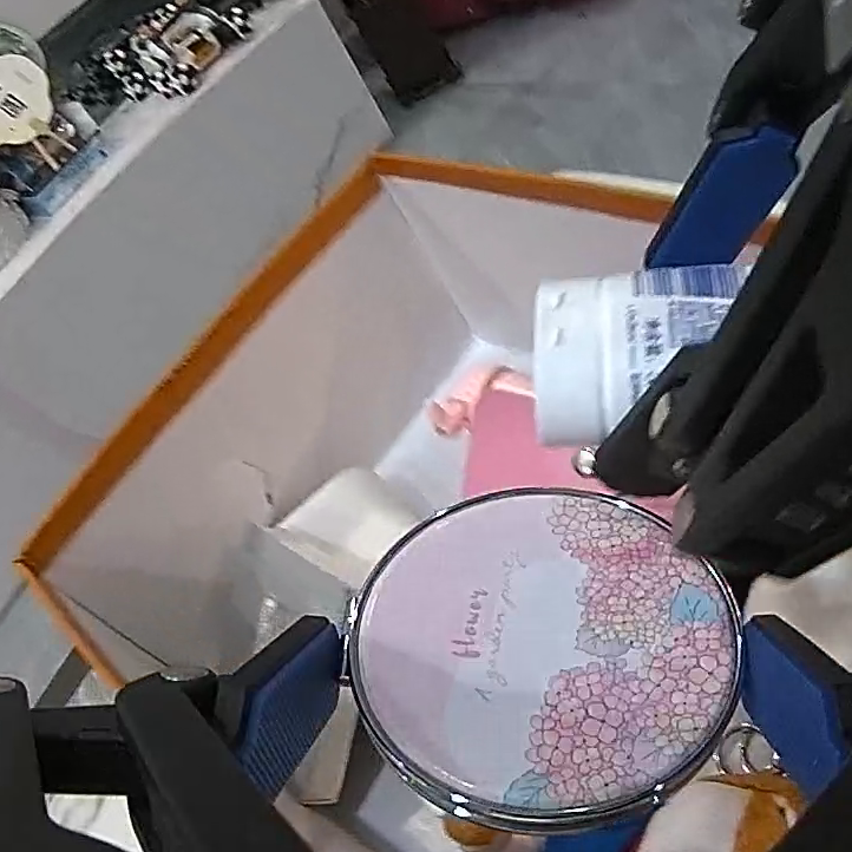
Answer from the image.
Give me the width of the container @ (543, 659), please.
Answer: 0.064 m.
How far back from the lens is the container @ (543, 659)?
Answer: 0.139 m.
